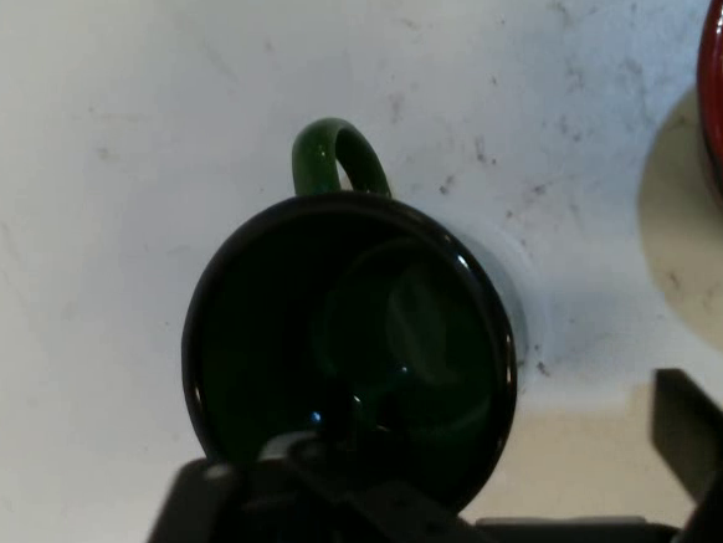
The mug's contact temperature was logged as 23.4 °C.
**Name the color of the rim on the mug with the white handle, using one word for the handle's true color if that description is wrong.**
Green

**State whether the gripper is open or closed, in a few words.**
It is open.

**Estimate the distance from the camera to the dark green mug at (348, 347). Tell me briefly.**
Depth: 23.4 cm.

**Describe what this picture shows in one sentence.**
A dark green mug with a black rim stands on a scuffed white surface, with black gripper parts at the bottom and part of a shiny red object at the right edge.

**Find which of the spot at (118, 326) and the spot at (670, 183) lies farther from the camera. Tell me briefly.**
The farther one is the spot at (118, 326).

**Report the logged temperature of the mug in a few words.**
23.4 °C

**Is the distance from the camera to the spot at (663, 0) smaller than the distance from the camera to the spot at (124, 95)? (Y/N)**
Y

